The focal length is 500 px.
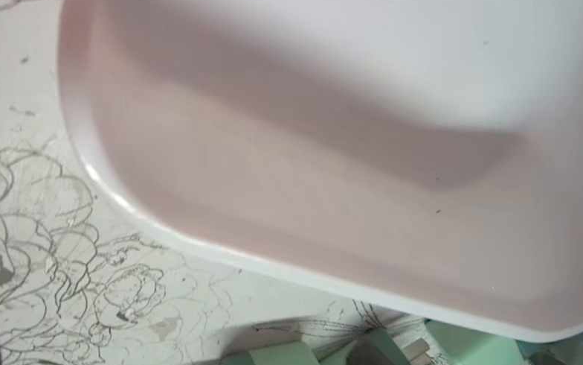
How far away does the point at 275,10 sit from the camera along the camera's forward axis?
169mm

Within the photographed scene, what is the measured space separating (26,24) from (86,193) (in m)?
0.06

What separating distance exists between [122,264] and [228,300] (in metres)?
0.06

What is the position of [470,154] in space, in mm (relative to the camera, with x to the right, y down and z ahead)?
(79, -15, 259)

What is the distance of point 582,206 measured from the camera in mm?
263

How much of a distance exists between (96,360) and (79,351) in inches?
0.40

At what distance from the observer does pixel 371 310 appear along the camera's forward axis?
29.1 centimetres

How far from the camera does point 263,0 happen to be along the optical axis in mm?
165

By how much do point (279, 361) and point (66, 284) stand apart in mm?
109

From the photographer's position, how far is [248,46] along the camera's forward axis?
17.2cm

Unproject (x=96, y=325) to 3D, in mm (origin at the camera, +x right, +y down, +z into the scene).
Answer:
(-83, 56, 210)

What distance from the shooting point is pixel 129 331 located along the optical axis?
22.1cm

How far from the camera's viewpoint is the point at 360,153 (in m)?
0.23

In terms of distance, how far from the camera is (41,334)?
199 millimetres

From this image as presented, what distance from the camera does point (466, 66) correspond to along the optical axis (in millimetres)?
227

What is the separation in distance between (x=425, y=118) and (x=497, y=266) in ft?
0.22

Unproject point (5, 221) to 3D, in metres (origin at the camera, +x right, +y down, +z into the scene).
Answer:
(-0.101, 0.014, 0.164)

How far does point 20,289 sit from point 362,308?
17.2cm
